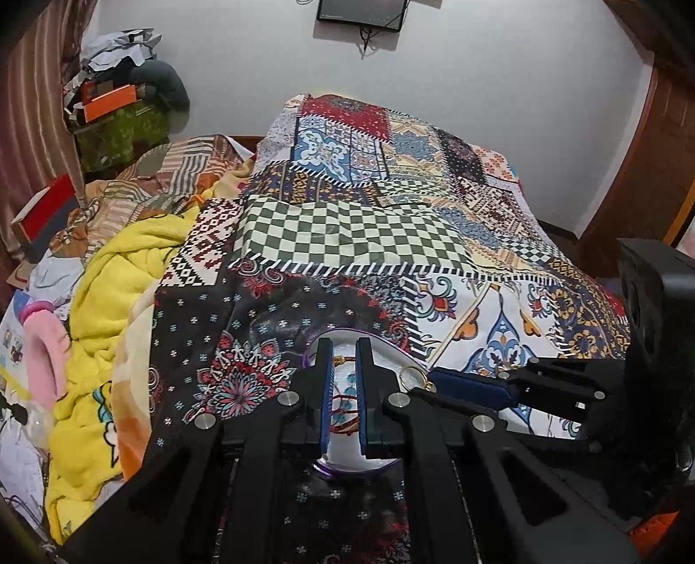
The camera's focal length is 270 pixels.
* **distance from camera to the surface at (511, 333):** 24.1 centimetres
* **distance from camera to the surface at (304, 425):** 7.1 centimetres
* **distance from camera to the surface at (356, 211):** 32.2 centimetres
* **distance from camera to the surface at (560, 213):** 164.1 centimetres
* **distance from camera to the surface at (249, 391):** 17.1 centimetres
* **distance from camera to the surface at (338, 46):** 95.8 centimetres
